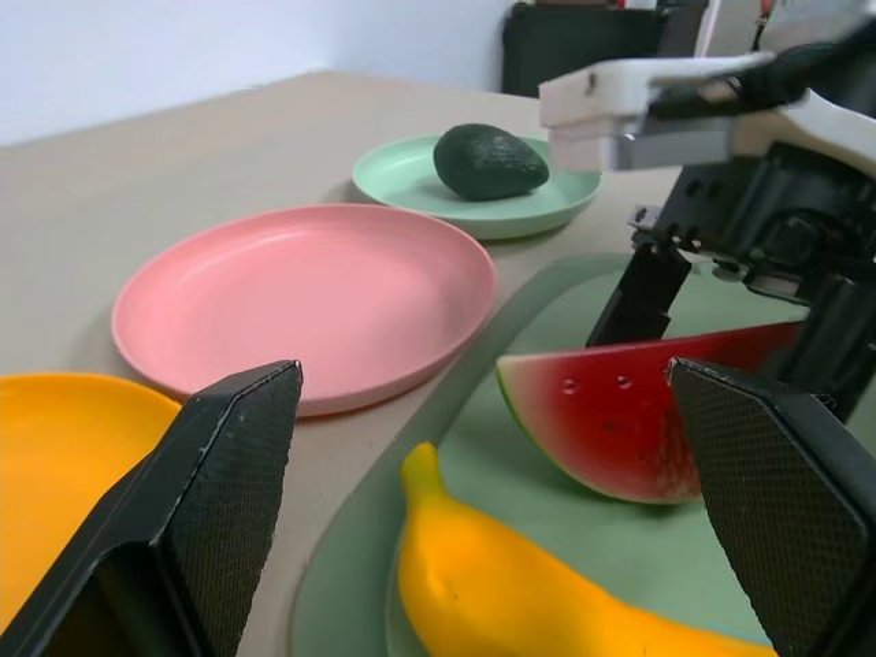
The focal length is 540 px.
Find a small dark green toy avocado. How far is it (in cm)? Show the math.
Position in the image: (490, 159)
Edges: (490, 126), (490, 200)
Size in the image = 200 - 126 = 74 px
Actual size: about 5.2 cm
Distance = focal length * actual size / size in the image = 540 * 5.2 / 74 = 37.9 cm
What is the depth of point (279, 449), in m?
0.090
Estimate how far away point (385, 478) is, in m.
0.201
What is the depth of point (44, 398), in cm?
21.0
